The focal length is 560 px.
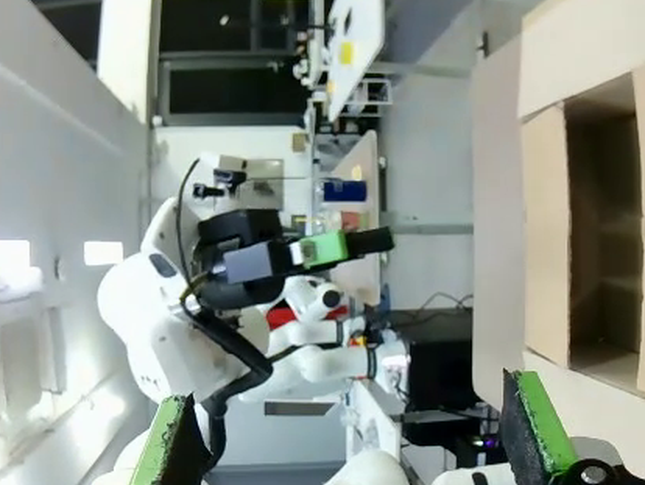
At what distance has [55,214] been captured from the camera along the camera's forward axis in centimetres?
311.5

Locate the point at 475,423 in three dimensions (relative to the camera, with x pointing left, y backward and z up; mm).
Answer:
(-731, -2540, -856)

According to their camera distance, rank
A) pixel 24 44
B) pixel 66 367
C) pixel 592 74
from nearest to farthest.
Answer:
1. pixel 592 74
2. pixel 24 44
3. pixel 66 367

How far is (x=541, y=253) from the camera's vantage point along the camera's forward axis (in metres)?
0.554

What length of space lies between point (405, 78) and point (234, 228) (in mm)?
4036

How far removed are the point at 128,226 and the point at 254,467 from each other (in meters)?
2.830

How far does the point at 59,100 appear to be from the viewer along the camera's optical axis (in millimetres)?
3140

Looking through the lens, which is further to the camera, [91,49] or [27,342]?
[91,49]

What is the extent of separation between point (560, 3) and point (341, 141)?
4538 mm

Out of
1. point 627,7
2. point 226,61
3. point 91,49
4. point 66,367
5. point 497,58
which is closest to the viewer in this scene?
point 627,7

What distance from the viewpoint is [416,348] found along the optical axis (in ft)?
6.204

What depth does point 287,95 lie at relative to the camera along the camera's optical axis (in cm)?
567.2

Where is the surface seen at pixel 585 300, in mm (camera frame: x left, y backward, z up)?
(-301, -602, -64)

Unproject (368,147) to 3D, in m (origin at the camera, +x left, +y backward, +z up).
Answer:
(-0.156, -1.911, 0.324)

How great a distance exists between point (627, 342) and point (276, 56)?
550.7 centimetres

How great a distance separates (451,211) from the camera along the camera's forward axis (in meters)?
3.378

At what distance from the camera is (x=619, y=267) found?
565 millimetres

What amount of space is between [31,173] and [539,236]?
9.397 ft

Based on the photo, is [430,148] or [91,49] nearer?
[430,148]

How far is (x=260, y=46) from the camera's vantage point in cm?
555.8

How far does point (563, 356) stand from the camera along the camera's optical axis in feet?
1.661

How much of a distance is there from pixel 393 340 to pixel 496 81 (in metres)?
1.290
